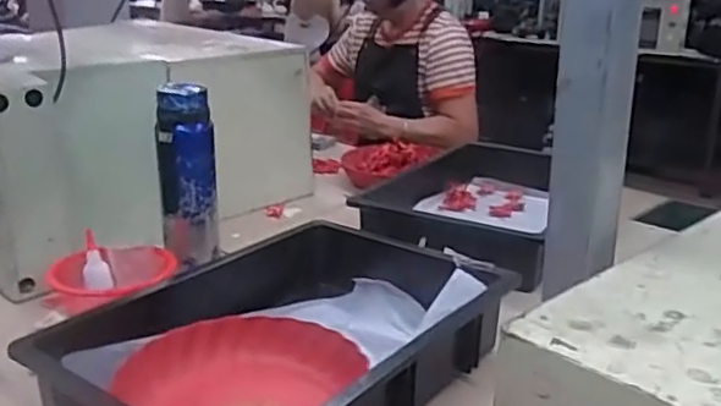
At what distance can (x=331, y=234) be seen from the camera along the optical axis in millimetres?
963

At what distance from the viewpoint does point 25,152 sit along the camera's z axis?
936 mm

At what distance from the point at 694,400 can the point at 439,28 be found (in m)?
1.587

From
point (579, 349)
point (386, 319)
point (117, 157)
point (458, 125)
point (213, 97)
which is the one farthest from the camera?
point (458, 125)

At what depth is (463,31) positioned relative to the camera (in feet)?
5.758

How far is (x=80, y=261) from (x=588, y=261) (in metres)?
0.710

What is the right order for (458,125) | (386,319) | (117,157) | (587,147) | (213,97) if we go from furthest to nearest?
(458,125), (213,97), (117,157), (386,319), (587,147)

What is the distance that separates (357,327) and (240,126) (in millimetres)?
517

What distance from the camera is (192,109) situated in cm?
98.2

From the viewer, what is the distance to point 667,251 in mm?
407

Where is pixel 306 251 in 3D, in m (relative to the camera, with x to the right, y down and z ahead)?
(-0.081, 0.072, 1.078)

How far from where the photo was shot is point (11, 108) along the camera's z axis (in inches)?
35.82

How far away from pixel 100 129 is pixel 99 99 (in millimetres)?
42

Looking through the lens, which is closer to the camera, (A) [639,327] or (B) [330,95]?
(A) [639,327]

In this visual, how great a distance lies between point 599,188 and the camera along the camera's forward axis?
1.297 ft

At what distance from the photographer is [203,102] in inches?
39.14

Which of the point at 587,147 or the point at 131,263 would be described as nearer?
the point at 587,147

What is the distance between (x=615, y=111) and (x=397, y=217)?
0.749 meters

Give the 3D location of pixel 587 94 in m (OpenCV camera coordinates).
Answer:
(0.119, -0.057, 0.379)

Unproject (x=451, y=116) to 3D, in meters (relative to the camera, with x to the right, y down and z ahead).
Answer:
(0.226, -0.214, 1.794)

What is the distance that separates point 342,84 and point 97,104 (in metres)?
1.037

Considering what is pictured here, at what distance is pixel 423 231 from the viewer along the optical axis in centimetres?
111.7

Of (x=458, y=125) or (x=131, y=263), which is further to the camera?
(x=458, y=125)
